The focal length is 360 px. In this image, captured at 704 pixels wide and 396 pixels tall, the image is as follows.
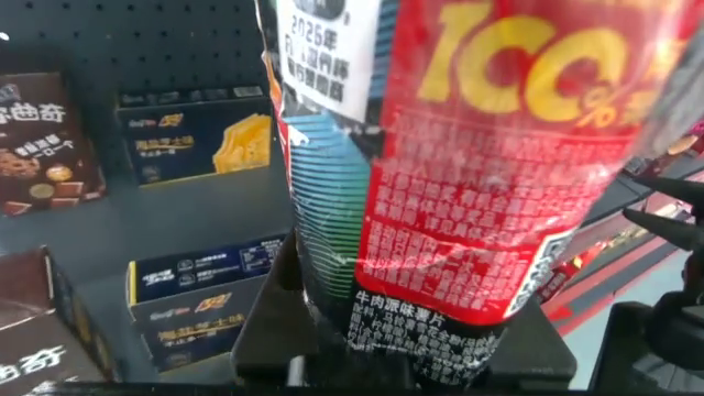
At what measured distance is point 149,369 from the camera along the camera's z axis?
28.0cm

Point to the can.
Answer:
(462, 165)
